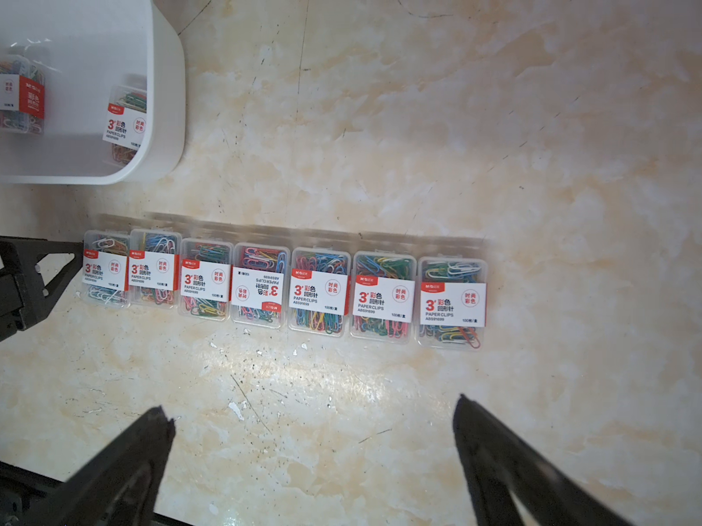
Please say if the storage box @ (169, 90) is on the left or right of the tool.
(A) right
(B) left
Answer:
B
Give the along-axis distance from the fingertip plane to the storage box @ (169, 90).
(A) 319mm
(B) 217mm
Answer:
B
To center the gripper's aim on the storage box @ (169, 90), which vertical direction in the camera picture?
(A) up
(B) down
Answer:
A
